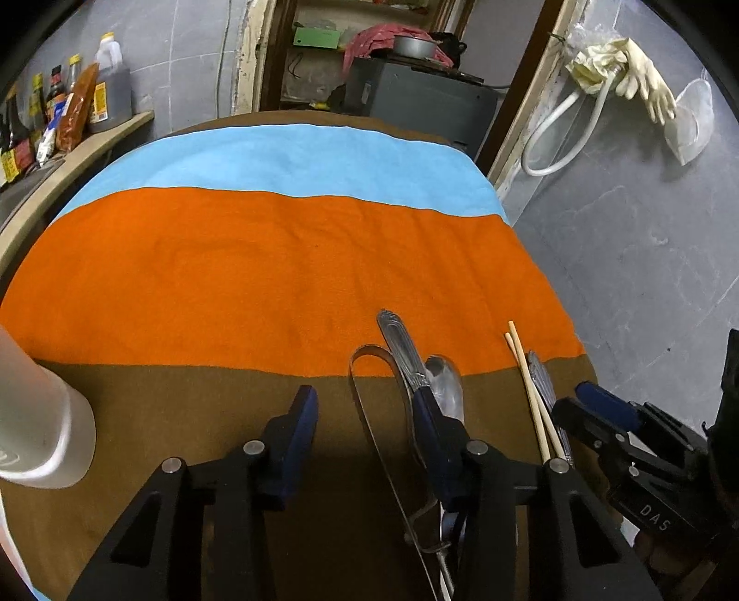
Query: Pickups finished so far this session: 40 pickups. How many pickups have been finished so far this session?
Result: So far, 40 pickups have been finished this session.
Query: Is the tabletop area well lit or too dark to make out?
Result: Well lit
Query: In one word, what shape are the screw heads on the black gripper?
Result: Round
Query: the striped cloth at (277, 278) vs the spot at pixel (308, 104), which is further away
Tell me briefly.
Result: Farther: the spot at pixel (308, 104)
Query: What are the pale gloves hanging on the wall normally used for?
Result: They are normally used to protect the hands during chores such as cleaning.
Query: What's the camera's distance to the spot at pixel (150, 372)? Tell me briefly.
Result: Around 4.3 inches.
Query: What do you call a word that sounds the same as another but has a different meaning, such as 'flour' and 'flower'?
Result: It is called a homophone.
